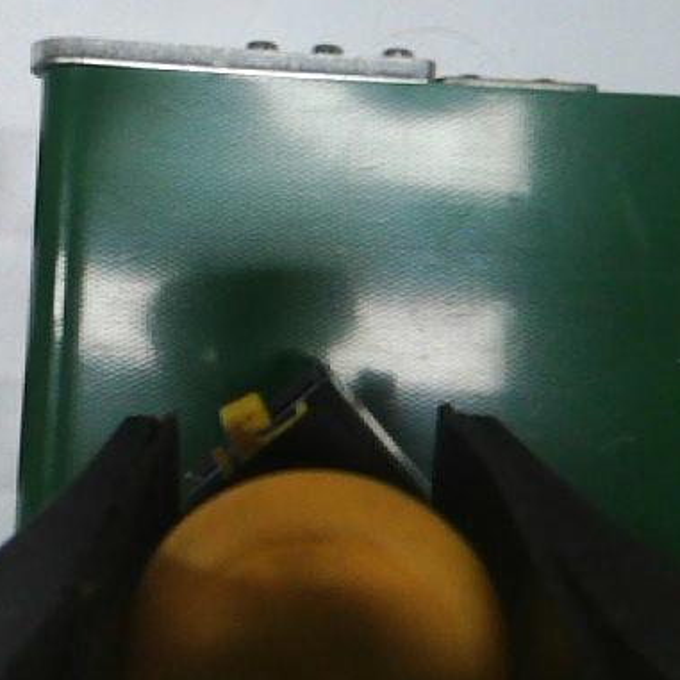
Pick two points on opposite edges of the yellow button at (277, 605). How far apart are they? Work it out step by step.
Actual span ~ 4.0 cm
Edges: (134, 605), (497, 605)
Apparent span = 497 - 134 = 363 px
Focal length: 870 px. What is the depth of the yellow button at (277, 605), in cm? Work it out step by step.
Distance = focal length * actual span / apparent span = 870 * 4.0 / 363 = 9.6 cm
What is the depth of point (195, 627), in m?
0.093
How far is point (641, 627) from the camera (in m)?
0.072
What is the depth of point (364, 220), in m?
0.172
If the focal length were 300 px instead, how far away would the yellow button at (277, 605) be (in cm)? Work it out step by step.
Distance = focal length * actual span / apparent span = 300 * 4.0 / 363 = 3.3 cm
